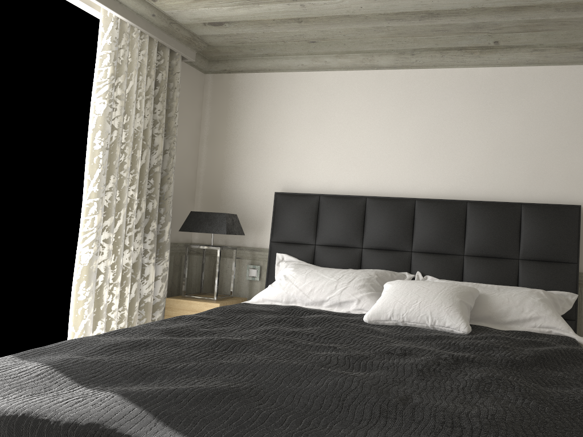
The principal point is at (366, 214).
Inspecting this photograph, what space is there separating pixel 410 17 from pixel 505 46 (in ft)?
2.75

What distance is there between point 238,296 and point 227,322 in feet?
5.33

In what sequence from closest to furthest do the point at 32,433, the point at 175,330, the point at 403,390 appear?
the point at 32,433, the point at 403,390, the point at 175,330

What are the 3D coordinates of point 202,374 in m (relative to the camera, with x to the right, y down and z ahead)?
(-0.57, 0.56, 1.74)

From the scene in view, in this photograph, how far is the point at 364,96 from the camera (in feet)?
13.6

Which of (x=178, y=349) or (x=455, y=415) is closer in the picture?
(x=455, y=415)

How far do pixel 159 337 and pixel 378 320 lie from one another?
1.25m

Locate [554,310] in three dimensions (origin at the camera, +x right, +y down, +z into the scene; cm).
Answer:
(119, 60, 313)

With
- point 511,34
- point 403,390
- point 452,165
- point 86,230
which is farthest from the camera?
point 452,165

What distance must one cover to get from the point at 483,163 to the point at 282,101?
181 centimetres

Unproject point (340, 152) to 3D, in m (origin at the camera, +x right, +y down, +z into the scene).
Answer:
(-0.22, -0.53, 4.18)

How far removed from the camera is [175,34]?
3750 mm

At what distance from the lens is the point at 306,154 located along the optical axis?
14.0ft

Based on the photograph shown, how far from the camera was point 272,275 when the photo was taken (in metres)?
4.09

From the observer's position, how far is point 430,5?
3163mm

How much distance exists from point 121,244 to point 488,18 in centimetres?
294

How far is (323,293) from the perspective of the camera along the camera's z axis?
3424mm

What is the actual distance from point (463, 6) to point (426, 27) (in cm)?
39

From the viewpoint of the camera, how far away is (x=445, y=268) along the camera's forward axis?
12.3 ft

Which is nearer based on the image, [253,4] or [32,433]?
[32,433]

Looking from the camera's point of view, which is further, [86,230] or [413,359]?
[86,230]

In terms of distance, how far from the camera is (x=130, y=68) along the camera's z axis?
3.50m

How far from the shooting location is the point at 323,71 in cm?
426
